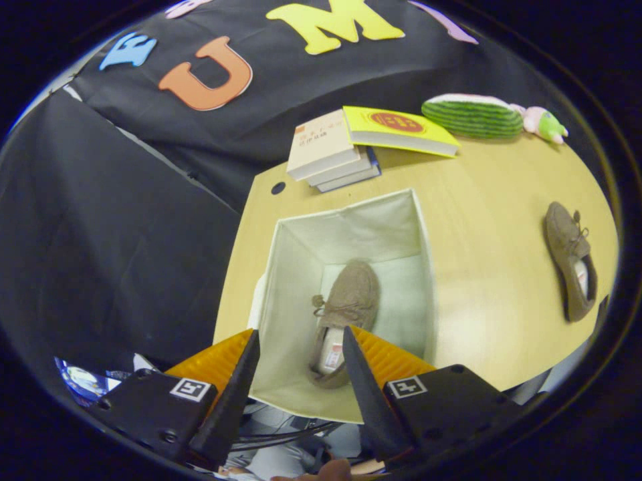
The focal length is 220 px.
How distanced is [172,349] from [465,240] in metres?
1.154

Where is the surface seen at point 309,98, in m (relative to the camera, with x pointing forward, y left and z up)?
(0.552, 0.022, 0.531)

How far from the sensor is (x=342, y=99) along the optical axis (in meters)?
0.558

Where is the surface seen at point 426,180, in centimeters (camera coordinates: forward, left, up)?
(42.1, -24.0, 15.3)

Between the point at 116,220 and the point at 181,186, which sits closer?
the point at 116,220

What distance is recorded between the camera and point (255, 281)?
0.500m

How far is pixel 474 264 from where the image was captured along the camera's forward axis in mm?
285

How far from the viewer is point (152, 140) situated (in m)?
0.568

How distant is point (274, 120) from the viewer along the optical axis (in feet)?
2.036

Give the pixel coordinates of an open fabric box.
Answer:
[293, 267]

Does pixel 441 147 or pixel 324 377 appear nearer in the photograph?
pixel 324 377

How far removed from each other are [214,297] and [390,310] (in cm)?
87.3

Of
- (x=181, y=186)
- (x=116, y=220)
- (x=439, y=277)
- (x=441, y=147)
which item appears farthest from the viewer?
(x=181, y=186)

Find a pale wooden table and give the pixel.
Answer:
(486, 280)

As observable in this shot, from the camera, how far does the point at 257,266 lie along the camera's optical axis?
20.63 inches

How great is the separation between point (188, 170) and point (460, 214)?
0.984m

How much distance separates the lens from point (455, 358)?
0.716 ft

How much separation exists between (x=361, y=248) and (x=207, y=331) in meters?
0.942

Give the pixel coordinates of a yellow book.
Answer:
(400, 129)

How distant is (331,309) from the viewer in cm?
32.6

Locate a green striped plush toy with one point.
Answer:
(473, 115)
